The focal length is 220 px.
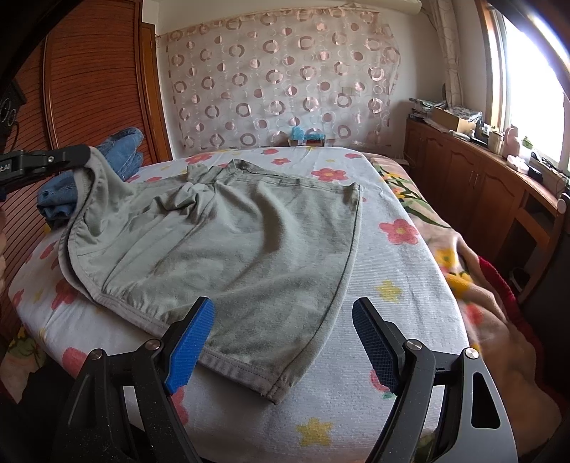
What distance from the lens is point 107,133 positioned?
2.586ft

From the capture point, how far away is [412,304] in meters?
0.160

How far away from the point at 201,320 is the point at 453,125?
5.919ft

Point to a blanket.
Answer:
[480, 306]

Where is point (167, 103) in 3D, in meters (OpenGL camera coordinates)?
(-1.056, 1.463, -1.741)

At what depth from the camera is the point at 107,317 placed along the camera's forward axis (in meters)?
0.163

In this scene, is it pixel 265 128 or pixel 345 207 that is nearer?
pixel 345 207

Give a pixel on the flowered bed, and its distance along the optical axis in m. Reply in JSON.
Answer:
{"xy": [388, 291], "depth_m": 0.173}

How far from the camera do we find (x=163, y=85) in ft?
5.302

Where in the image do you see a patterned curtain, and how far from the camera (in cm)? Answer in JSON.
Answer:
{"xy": [281, 78], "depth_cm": 155.0}

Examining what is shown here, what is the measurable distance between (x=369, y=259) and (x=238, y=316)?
0.429 feet

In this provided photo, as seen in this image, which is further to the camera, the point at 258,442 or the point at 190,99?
the point at 190,99

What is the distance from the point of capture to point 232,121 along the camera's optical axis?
1.849m

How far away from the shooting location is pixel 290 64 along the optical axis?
57.41 inches

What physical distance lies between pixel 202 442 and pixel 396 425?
4.13 inches

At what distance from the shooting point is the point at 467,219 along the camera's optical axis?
1.016 meters

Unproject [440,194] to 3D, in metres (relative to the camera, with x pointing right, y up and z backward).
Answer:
(1.159, 0.408, -1.288)

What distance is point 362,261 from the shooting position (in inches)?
8.03

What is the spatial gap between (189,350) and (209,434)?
61 mm

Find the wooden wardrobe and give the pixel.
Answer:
[93,71]

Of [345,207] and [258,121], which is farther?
[258,121]
